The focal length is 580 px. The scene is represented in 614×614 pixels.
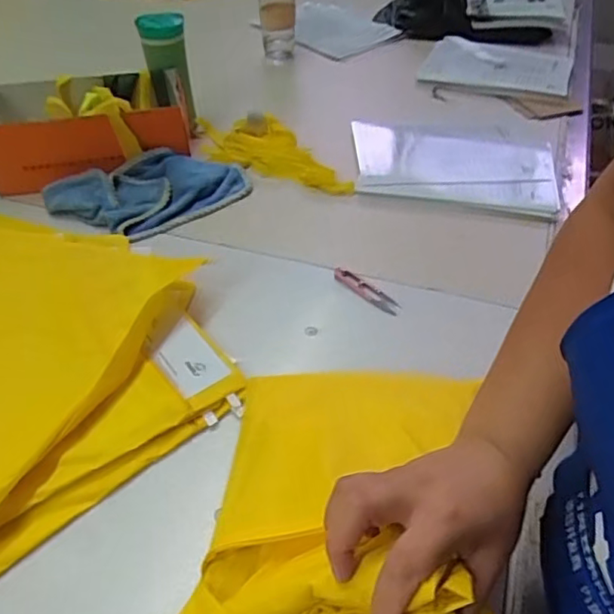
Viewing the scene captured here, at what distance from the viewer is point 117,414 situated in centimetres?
57.9

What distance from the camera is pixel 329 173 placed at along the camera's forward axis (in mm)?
955

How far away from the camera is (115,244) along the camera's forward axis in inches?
31.43

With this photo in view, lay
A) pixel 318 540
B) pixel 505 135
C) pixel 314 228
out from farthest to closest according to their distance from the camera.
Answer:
pixel 505 135, pixel 314 228, pixel 318 540

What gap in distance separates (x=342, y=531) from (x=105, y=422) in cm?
32.4

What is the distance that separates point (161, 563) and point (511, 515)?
1.005 ft

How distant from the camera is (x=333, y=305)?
728mm

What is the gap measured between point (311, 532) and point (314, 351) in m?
0.292

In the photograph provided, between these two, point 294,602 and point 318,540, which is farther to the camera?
point 318,540

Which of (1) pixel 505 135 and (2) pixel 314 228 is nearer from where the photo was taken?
(2) pixel 314 228

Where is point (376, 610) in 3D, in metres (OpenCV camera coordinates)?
(0.037, 0.163, 0.313)

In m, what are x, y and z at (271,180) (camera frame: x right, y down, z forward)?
(-0.057, -0.202, 0.935)

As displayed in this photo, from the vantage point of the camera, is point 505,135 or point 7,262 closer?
point 7,262

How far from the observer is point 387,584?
12.35 inches

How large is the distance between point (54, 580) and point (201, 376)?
23.0 centimetres

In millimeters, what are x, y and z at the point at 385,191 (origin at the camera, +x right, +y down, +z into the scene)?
(123, -181, 918)

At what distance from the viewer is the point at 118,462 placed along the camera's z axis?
552 millimetres

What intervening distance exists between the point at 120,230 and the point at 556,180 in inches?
27.40

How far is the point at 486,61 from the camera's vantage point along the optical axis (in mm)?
1385

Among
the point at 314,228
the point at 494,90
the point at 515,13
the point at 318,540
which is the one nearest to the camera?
the point at 318,540

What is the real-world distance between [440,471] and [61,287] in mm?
521

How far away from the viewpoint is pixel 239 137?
40.30 inches

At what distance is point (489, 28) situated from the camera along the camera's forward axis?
5.172 feet
